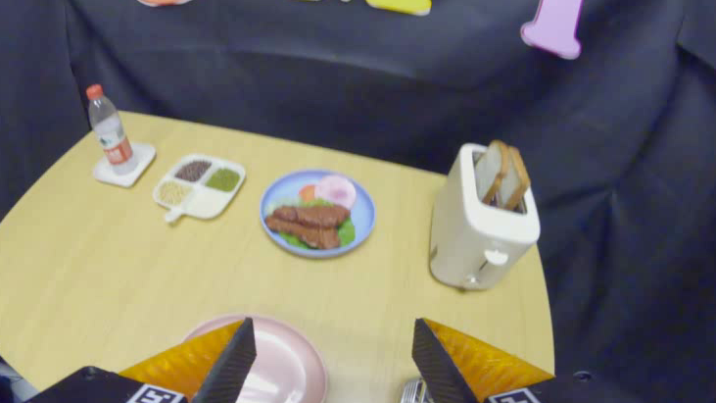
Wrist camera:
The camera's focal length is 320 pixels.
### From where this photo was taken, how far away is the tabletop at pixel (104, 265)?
About 389mm

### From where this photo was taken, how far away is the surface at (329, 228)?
About 508mm

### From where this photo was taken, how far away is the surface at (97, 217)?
About 452mm

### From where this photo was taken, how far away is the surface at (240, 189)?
About 577mm

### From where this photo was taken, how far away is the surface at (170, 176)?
About 541mm

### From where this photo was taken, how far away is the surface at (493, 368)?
About 94mm

